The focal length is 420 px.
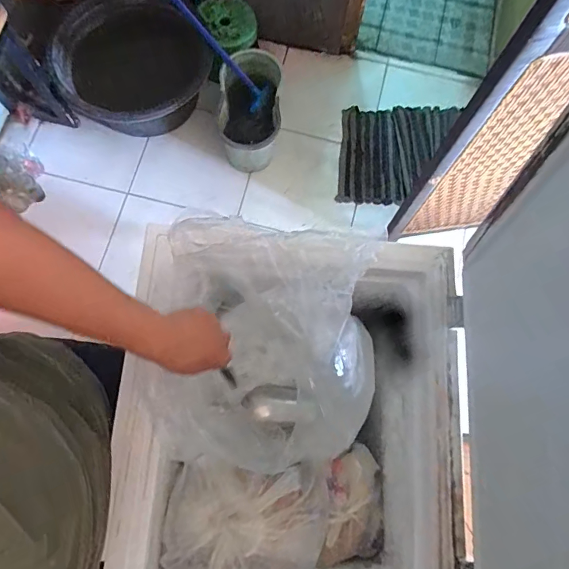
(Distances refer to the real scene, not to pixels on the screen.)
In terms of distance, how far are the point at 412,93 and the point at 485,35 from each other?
1.577 feet

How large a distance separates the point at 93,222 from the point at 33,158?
297 mm

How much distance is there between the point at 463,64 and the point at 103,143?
1.443 m

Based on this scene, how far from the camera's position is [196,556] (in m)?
0.540

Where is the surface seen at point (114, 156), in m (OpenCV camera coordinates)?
(-0.625, -0.473, 1.546)

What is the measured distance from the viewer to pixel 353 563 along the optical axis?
0.640 metres

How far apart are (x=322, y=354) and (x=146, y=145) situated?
4.315 feet

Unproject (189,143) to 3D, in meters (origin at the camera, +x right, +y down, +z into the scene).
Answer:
(-0.351, -0.523, 1.557)

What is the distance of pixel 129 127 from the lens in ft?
5.067

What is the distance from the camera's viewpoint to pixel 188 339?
490 millimetres

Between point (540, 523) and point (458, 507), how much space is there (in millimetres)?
277

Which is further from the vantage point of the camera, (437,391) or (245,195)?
(245,195)

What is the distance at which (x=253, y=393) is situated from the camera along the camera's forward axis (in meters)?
0.696

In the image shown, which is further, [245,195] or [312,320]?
[245,195]

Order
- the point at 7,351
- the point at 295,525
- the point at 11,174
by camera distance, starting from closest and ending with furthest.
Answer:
the point at 7,351 → the point at 295,525 → the point at 11,174

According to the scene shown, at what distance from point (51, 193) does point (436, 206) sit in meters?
1.292

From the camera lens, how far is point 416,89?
157.2cm

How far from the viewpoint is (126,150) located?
154.6 cm

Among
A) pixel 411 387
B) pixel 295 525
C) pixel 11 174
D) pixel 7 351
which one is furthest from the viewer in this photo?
pixel 11 174

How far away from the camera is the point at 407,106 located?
1566 millimetres

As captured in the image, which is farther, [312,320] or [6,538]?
[312,320]

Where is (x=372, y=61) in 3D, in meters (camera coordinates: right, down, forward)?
(0.337, -0.857, 1.617)

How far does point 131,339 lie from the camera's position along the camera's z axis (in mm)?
444
